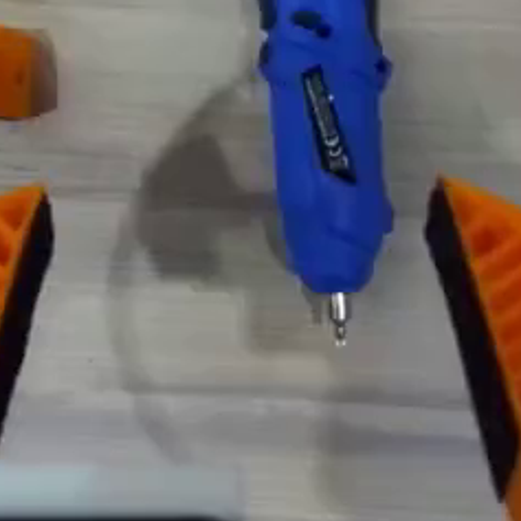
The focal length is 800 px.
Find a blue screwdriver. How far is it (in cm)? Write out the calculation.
Position in the image: (326, 67)
Opposite edges: (268, 85), (390, 70)
Size in pixels = sqrt((390 - 268)^2 + (85 - 70)^2) = 123 px
True size ≈ 5.4 cm
Depth = focal length * true size / size in pixels = 800 * 5.4 / 123 = 35.1 cm
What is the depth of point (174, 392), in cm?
38.4
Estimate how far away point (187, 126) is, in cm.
37.7
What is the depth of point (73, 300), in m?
0.383
